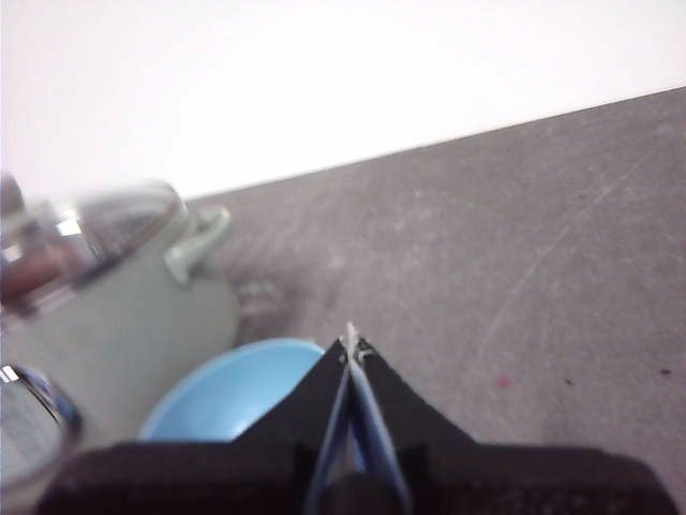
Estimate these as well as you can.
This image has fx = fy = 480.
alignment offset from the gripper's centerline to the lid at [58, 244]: 26.2 cm to the left, then 7.5 cm down
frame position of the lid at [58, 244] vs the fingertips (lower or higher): higher
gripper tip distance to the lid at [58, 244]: 40.1 cm
